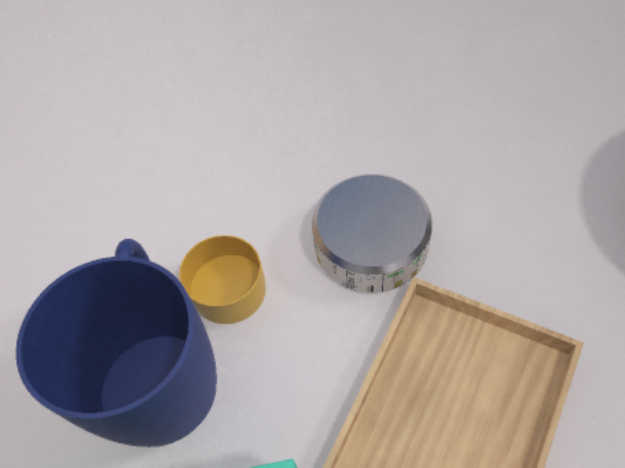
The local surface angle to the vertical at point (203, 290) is 90°.
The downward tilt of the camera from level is 57°.
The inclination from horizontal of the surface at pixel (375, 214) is 0°.
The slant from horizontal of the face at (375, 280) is 89°.
